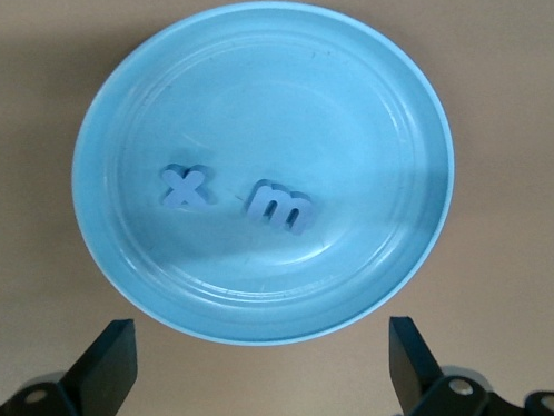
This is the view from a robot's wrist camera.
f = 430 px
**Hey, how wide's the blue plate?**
19.3 centimetres

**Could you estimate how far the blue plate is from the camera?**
23.8 centimetres

